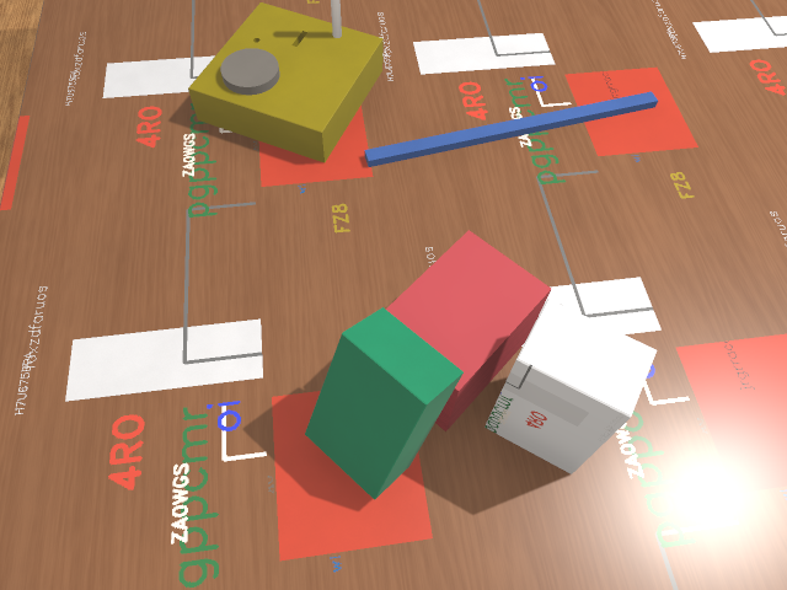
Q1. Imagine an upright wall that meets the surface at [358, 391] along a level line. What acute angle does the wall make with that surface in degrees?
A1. About 25 degrees

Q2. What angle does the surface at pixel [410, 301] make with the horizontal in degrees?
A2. About 0 degrees

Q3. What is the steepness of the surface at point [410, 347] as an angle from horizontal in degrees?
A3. About 25 degrees

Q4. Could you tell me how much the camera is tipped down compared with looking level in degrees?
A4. About 60 degrees

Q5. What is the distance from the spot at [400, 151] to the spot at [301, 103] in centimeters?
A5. About 8.3 centimeters

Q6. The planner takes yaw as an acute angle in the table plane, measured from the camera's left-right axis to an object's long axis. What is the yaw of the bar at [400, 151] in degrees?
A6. About 17 degrees

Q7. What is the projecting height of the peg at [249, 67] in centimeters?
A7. About 0.8 centimeters

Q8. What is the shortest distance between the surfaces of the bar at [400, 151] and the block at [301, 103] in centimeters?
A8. About 2.6 centimeters

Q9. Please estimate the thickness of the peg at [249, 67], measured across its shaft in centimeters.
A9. About 4.4 centimeters

